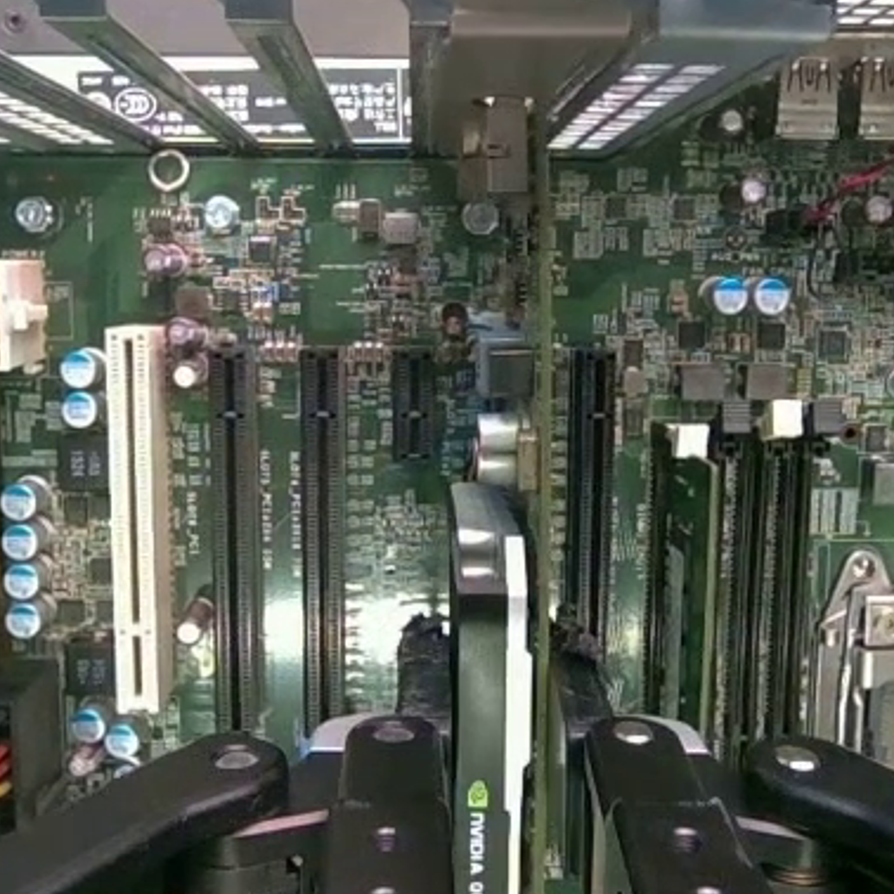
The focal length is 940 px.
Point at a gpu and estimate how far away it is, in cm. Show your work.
Pixel: (493, 649)
Opposite edges: (456, 701), (532, 700)
Size in the image = √((532 - 456)² + (701 - 700)²) = 76 px
True size ≈ 1.0 cm
Distance from the camera = focal length · true size / size in the image = 940 · 1.0 / 76 = 12.4 cm
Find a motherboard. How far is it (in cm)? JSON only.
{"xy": [360, 292], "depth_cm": 21.3}
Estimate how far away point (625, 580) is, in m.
0.220
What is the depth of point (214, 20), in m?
0.109
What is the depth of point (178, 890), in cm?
9.0
